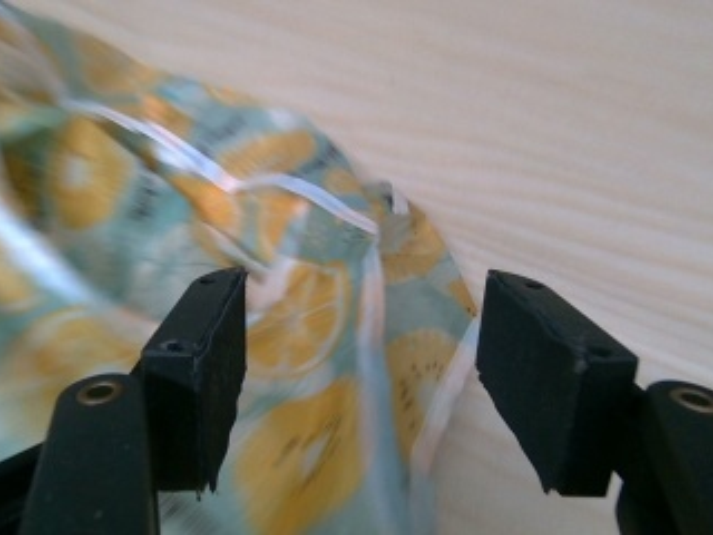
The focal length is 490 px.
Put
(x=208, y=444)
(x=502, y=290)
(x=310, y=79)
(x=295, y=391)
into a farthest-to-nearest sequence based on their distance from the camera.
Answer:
(x=310, y=79) > (x=295, y=391) > (x=502, y=290) > (x=208, y=444)

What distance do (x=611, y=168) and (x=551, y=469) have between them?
170 mm

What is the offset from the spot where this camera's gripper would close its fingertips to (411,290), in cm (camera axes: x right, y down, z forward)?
(2.0, 0.2, 6.7)

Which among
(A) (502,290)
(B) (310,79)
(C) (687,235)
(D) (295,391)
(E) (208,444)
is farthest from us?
(B) (310,79)

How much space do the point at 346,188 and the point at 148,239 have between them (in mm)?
82

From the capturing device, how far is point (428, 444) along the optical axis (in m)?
0.160

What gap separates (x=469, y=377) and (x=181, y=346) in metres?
0.124

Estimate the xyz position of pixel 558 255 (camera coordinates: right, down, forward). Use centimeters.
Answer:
(7.7, -0.5, 19.3)

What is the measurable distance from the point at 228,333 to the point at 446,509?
0.368 feet

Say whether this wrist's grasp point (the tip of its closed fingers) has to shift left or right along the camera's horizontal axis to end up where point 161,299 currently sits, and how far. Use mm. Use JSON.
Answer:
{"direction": "left", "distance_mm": 71}

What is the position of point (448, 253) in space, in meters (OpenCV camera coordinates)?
(0.035, -0.006, 0.193)

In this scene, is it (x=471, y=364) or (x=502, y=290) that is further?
(x=471, y=364)

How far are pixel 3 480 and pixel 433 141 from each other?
0.195 m

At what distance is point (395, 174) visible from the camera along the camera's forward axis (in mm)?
209

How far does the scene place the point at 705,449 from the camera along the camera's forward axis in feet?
0.190

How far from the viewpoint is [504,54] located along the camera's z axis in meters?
0.238

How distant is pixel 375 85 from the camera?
231mm

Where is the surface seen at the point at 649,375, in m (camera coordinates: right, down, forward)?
(0.100, 0.037, 0.175)

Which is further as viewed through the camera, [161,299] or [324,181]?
[324,181]

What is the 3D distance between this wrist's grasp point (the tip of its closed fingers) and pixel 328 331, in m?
0.056

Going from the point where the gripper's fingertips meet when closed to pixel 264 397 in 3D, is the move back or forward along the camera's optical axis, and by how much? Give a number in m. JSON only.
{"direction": "forward", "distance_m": 0.040}

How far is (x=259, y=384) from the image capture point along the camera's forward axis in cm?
15.7

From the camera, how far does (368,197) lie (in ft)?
0.661

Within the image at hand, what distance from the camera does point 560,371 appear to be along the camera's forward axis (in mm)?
74

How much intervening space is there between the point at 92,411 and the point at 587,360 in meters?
0.066

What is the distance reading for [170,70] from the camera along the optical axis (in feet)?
0.782
